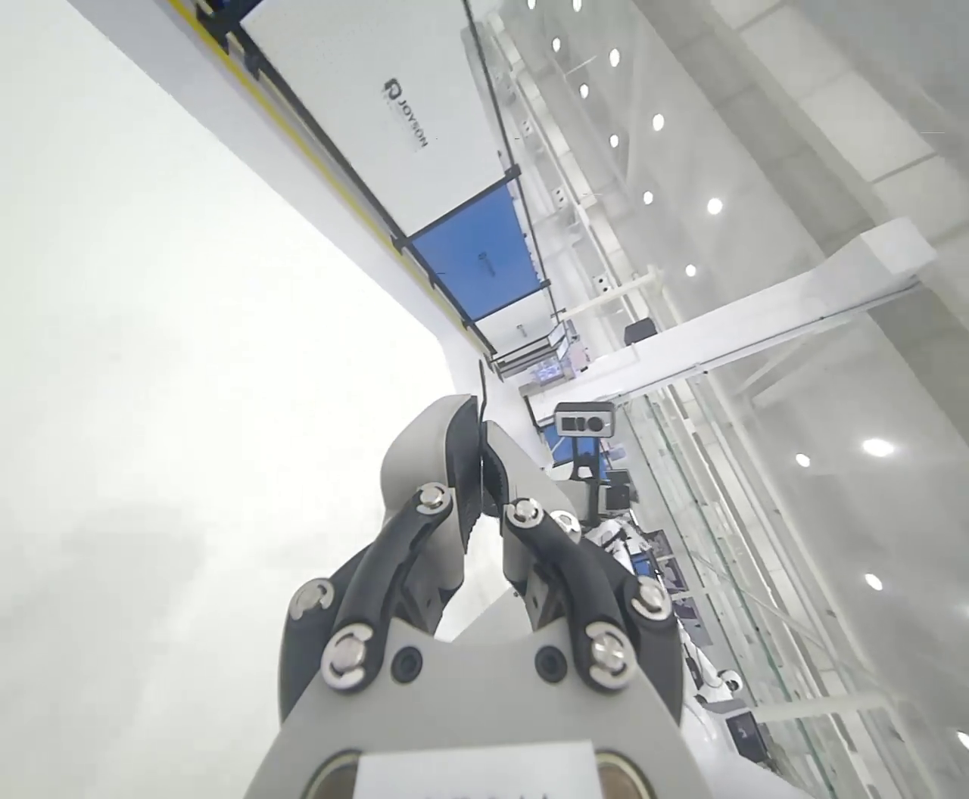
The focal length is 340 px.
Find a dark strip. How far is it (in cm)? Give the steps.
Pixel: (512, 173)
Edge pixels: (413, 240), (519, 168)
Apparent size = sqrt((519 - 413)^2 + (240 - 168)^2) = 128 px
Physical size ≈ 83.3 cm
Distance = focal length * physical size / apparent size = 340 * 83.3 / 128 = 221.3 cm
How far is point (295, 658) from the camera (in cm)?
6.3
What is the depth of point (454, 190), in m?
2.16
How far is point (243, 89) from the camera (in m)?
1.43
